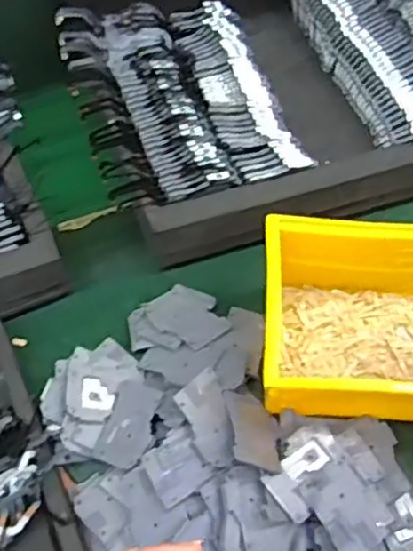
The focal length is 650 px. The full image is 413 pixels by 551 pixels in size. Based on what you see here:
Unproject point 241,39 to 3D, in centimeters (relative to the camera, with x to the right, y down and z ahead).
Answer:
(2.6, -17.5, 49.4)

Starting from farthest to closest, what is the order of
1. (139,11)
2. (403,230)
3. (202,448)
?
1. (139,11)
2. (403,230)
3. (202,448)

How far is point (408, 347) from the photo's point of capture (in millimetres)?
416

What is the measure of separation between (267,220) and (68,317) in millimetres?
148

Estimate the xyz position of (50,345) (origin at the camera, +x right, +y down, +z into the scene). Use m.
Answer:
(-0.101, 0.045, 0.420)

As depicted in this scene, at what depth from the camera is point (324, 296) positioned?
432 mm

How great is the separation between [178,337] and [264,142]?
0.458ft

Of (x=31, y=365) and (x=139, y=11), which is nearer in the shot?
(x=31, y=365)

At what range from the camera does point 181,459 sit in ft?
1.151

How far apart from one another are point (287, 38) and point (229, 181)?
0.190 meters

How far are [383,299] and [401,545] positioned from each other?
6.06 inches

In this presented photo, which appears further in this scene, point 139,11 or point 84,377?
point 139,11

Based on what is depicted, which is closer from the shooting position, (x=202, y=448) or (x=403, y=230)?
(x=202, y=448)

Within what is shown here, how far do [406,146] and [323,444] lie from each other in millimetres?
212

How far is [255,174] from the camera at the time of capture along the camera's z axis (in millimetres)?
426

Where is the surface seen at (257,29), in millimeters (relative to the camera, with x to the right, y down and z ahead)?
(42, -204, 554)

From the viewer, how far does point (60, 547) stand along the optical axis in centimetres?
34.1

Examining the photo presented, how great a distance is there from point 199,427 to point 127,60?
28.1 centimetres

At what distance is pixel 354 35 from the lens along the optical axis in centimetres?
48.8

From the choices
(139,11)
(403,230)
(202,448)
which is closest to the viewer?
(202,448)

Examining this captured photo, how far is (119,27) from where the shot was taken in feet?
1.655

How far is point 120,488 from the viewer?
358 mm

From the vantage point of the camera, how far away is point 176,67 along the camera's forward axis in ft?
1.546
